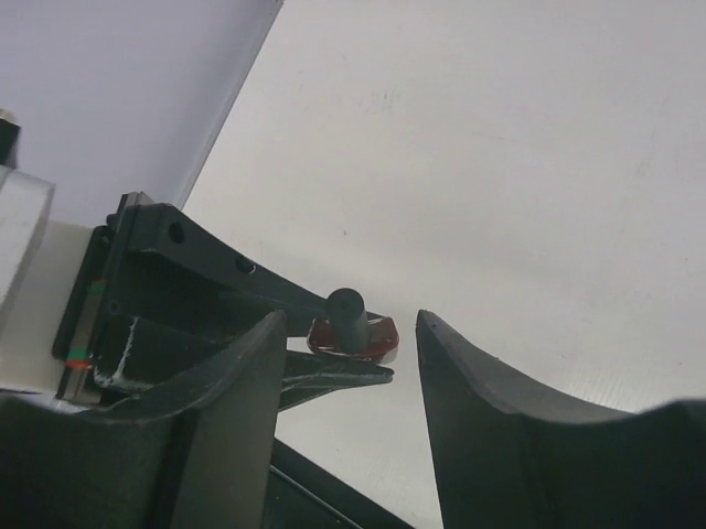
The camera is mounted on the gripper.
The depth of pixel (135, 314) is 15.1 cm.
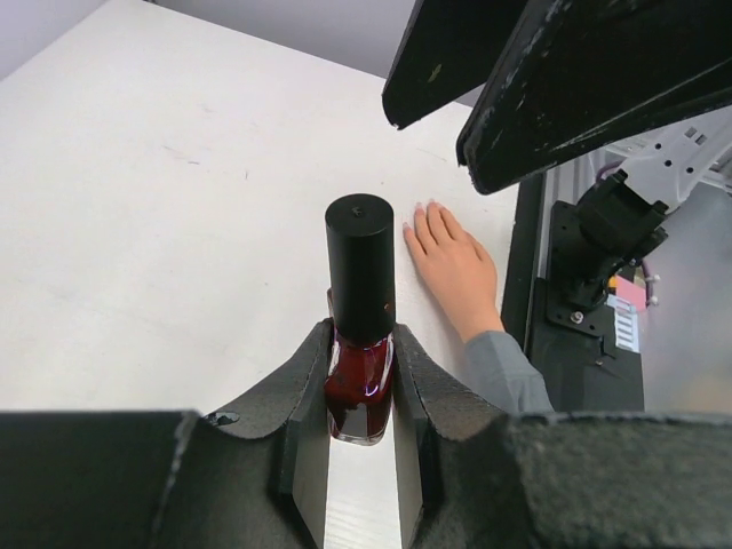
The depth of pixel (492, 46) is 13.4 cm.
